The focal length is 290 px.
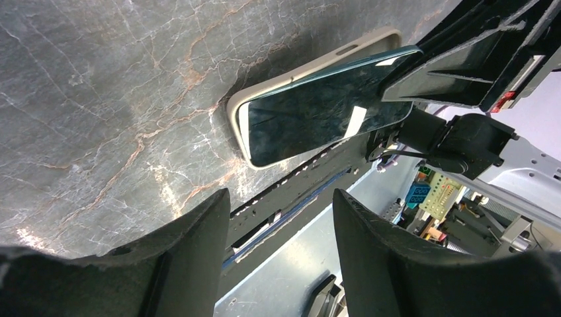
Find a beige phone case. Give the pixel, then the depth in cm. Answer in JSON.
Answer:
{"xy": [311, 66], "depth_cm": 19.5}

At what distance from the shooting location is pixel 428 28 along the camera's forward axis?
0.391 m

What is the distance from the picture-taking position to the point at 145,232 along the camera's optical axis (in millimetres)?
199

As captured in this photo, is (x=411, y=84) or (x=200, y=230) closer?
(x=200, y=230)

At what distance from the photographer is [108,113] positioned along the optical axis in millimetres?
143

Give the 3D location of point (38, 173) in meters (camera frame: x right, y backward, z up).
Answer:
(-0.116, -0.133, -0.007)

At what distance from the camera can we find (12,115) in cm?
11.7

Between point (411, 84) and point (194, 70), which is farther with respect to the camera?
point (411, 84)

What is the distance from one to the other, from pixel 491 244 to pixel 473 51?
4.664 ft

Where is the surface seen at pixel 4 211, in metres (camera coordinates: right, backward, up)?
(-0.130, -0.131, -0.024)

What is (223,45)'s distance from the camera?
17.3cm

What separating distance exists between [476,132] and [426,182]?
550 mm

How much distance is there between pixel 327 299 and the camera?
0.686 m

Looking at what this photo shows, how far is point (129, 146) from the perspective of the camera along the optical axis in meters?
0.160

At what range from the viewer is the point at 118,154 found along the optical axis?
15.7 centimetres

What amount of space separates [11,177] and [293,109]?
6.30 inches

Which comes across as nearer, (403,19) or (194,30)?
(194,30)

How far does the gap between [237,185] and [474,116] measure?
36.8cm
